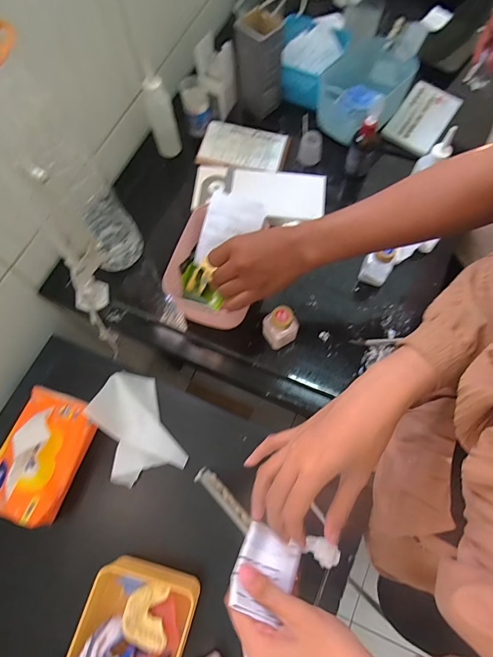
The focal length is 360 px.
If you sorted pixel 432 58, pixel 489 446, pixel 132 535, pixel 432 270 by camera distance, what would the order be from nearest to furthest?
1. pixel 489 446
2. pixel 432 270
3. pixel 132 535
4. pixel 432 58

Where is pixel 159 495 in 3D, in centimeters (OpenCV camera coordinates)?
(-22.2, 43.4, 89.2)

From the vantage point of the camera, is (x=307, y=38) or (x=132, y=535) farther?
(x=132, y=535)

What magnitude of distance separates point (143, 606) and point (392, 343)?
0.506m

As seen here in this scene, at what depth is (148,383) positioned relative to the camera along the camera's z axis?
598 mm

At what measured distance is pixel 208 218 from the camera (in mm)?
553

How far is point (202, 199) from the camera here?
24.91 inches

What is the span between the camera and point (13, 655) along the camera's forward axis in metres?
0.619

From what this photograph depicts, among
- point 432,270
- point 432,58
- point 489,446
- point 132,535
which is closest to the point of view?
point 489,446

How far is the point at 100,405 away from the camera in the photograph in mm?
546

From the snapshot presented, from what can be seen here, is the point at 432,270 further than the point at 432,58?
No

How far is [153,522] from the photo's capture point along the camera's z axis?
864 millimetres

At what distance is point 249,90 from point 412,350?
2.252 feet

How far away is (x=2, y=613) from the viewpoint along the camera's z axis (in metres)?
0.660

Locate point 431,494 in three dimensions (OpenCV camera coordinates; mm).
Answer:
(190, 171, 337)

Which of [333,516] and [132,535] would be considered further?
[132,535]

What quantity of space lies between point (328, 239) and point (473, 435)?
0.833 ft

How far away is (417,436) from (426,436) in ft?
0.042

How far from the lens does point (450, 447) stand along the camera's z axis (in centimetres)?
33.8

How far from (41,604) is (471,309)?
3.079ft

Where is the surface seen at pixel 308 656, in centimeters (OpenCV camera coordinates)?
(4.6, 24.7, 24.0)

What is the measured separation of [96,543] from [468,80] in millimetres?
1284

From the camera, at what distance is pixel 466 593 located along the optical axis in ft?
0.678
